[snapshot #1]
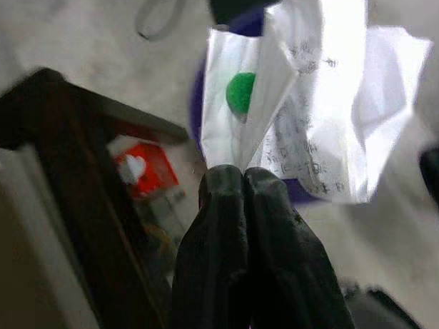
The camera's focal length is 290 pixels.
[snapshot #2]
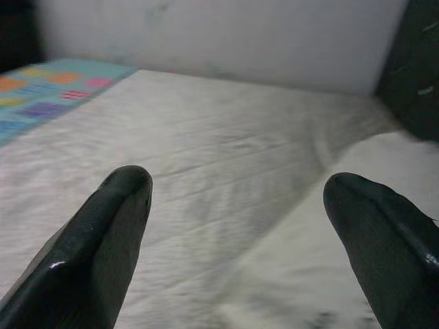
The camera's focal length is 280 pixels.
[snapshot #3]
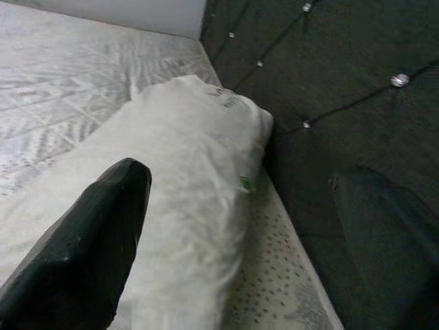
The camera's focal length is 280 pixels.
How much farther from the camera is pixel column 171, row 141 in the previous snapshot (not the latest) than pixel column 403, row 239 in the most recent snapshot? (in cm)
79.6 centimetres
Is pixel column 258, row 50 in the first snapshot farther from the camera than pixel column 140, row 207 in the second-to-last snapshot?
yes
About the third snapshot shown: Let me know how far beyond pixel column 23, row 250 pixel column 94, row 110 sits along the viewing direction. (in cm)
~41.3 centimetres
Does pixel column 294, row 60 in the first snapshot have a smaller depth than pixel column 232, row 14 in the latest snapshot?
yes
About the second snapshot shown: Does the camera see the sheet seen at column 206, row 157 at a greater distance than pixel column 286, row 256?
yes
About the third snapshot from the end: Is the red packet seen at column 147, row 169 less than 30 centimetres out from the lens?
no
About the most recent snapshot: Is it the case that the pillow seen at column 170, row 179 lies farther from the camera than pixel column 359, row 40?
no
